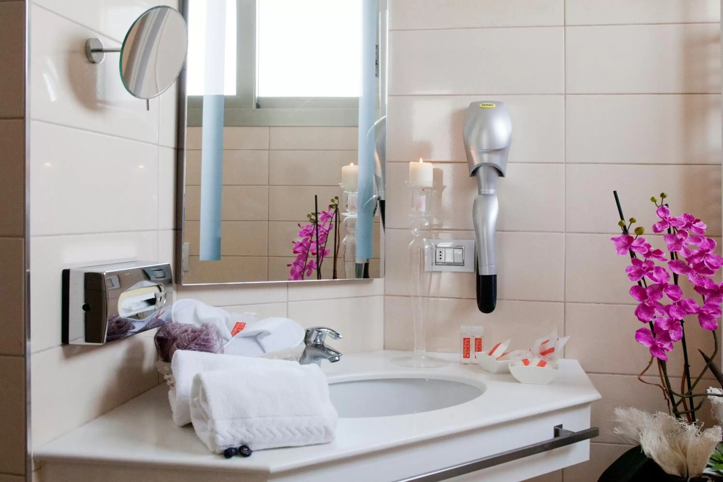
Roughly how long would you say the tall glass candlestick located at <419, 278> is?
Answer: Roughly 1.3 ft
which is larger the wall-mounted hair dryer located at <487, 173> or the purple mesh sponge located at <187, 339>
Answer: The wall-mounted hair dryer
Which has more distance from the camera: the wall-mounted hair dryer located at <487, 173> or the purple mesh sponge located at <187, 339>?
Answer: The wall-mounted hair dryer
Say which is physically larger, the white light switch plate located at <450, 255> or the folded white towel located at <263, 407>.
Answer: The folded white towel
I'd like to know which is nearer the camera: the white light switch plate located at <450, 255> or the folded white towel located at <263, 407>.
Answer: The folded white towel
distance the wall-mounted hair dryer located at <487, 173> and the white light switch plate located at <450, 255>
Answer: Roughly 0.7 ft
how long the white vanity countertop located at <355, 438> is?
Answer: Roughly 3.2 ft
